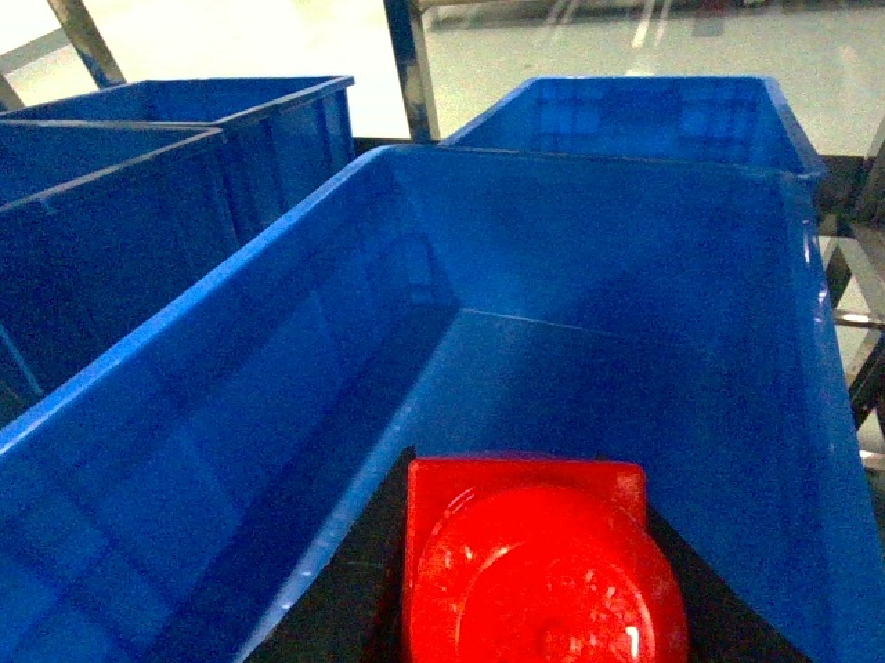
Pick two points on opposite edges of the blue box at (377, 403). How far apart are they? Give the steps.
Real size: about 34.2 cm
Opposite edges: (39, 403), (847, 405)
Apparent size = sqrt((847 - 39)^2 + (405 - 403)^2) = 808 px
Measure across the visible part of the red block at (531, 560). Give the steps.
Real size: about 3.2 cm
Opposite edges: (405, 560), (665, 560)
Apparent size = 665 - 405 = 260 px
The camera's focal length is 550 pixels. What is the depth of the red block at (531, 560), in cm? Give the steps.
Depth = focal length * real size / apparent size = 550 * 3.2 / 260 = 6.8 cm
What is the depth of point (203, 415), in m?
0.323
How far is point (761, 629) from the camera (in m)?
0.060
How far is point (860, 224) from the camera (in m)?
0.738
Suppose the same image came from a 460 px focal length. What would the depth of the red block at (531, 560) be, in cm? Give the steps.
Depth = focal length * real size / apparent size = 460 * 3.2 / 260 = 5.7 cm
